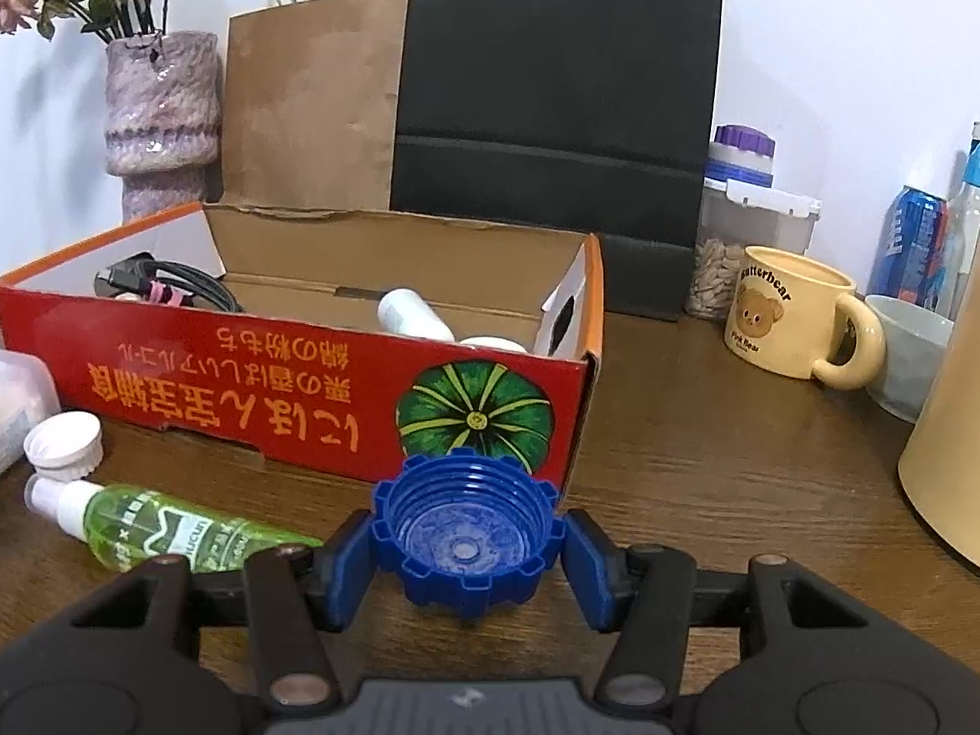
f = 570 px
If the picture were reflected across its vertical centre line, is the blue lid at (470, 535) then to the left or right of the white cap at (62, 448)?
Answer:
left
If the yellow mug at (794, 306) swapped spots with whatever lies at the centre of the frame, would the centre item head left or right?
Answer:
right
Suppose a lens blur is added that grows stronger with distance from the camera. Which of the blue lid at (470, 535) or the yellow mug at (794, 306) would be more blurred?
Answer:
the yellow mug
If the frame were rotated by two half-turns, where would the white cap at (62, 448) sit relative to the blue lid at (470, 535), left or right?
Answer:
left
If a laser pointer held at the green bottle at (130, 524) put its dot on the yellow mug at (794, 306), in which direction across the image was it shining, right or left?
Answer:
right
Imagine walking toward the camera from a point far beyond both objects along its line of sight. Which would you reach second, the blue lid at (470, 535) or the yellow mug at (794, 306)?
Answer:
the blue lid
